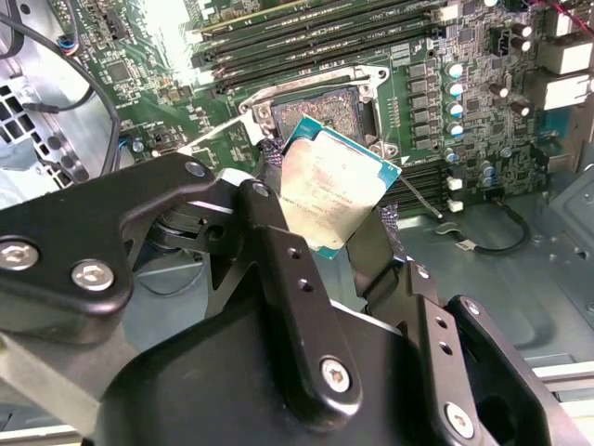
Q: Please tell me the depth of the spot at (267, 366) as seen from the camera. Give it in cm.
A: 6.5
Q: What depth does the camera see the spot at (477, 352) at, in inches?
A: 3.9
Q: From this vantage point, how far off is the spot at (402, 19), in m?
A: 0.218
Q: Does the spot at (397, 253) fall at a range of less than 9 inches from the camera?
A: yes
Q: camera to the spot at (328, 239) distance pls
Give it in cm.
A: 15.3
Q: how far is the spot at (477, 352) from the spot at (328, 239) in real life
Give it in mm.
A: 70
